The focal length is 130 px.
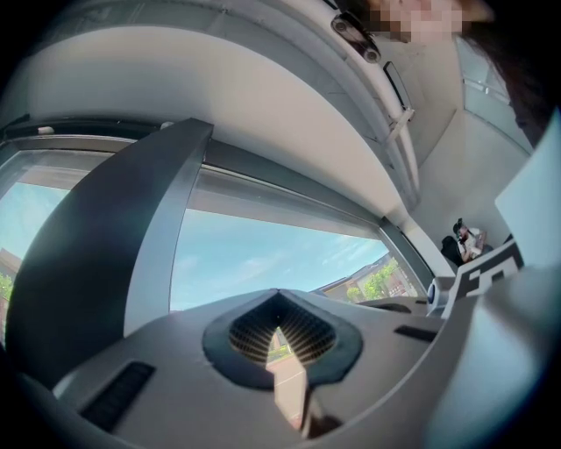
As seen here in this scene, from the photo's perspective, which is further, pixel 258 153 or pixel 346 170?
pixel 346 170

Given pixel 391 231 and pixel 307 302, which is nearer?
pixel 307 302

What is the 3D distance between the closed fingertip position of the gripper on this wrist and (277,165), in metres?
0.48

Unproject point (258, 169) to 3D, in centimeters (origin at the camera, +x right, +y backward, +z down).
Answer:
(-6.9, -44.7, -20.0)

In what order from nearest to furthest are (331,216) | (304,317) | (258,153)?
1. (304,317)
2. (258,153)
3. (331,216)

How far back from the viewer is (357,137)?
1.535 feet

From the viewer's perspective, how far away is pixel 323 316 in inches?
2.57

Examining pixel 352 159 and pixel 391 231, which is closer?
pixel 352 159

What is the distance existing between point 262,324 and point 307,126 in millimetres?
545

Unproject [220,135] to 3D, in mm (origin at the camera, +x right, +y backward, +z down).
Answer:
(-180, -352, -286)

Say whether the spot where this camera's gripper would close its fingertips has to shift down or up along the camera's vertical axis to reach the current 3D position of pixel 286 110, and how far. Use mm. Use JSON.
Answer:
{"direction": "up", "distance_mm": 425}

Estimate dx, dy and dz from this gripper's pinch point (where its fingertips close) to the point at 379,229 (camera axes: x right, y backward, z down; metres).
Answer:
(1.100, -1.115, -0.014)

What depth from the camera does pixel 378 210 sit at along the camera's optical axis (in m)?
1.06

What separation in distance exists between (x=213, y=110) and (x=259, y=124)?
145 millimetres

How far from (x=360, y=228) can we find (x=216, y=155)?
4.126 feet

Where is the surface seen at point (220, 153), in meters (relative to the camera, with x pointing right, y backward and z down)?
(-0.177, -0.362, -0.226)

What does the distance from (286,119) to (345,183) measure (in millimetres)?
481

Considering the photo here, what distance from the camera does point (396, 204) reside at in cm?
110.3

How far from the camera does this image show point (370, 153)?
54.7cm

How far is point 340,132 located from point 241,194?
18.60 inches

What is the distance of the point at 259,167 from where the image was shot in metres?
0.45

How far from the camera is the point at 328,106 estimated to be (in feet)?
1.16

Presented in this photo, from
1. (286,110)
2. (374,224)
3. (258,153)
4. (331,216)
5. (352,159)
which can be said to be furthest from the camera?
(374,224)

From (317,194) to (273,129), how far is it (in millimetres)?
363

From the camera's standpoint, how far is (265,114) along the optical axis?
341mm

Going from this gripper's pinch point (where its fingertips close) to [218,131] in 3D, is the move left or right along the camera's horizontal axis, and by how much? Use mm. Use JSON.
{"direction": "left", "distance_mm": 191}

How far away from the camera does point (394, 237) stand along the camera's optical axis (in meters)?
1.09
